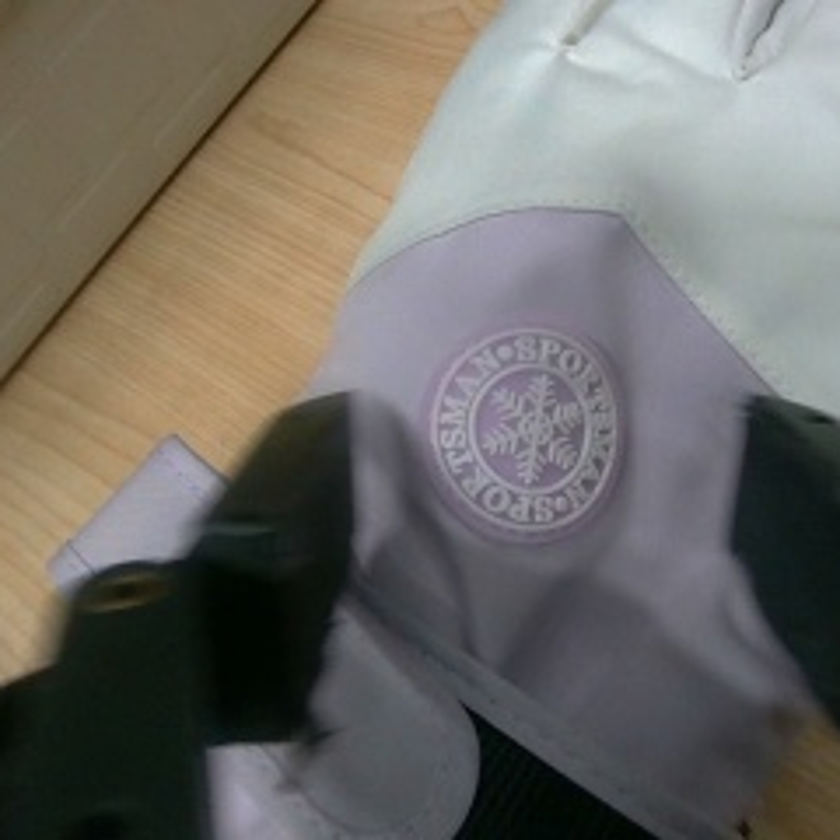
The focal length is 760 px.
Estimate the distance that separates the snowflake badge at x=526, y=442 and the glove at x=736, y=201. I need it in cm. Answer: 4.7 centimetres
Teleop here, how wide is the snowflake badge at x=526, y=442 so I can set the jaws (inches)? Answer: 1.0 inches
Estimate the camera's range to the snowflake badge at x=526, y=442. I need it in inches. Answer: 4.0 inches
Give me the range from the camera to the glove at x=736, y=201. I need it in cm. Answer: 10.9 centimetres
